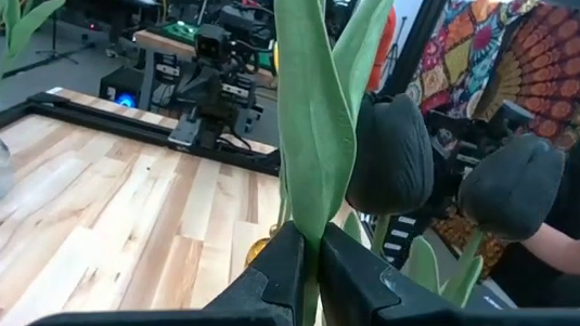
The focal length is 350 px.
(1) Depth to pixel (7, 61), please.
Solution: 16.1 inches
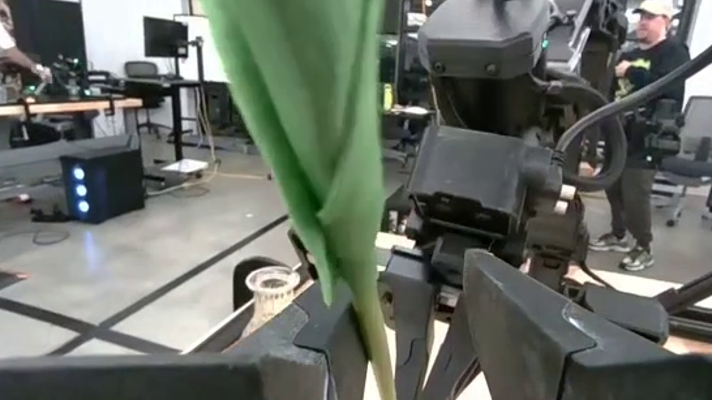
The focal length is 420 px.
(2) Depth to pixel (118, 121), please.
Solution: 143.4 inches
